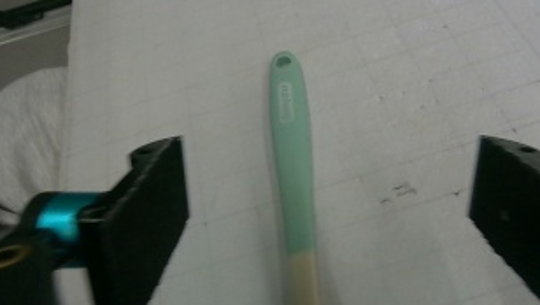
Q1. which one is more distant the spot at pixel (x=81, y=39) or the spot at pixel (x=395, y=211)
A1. spot at pixel (x=81, y=39)

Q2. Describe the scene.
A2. A long mint-green handle with a hole at its end lies on a pale surface marked with faint grid lines. Its lower part is cream-coloured and runs out of the bottom of the photo. Dark gripper jaws show at the left and right edges.

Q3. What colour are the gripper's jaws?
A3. The gripper's jaws are black.

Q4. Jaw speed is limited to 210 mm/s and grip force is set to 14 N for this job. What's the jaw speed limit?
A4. The jaw speed limit is 210 mm/s.

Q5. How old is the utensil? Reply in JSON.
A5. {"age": null, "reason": "The photo can't show how old the utensil is."}

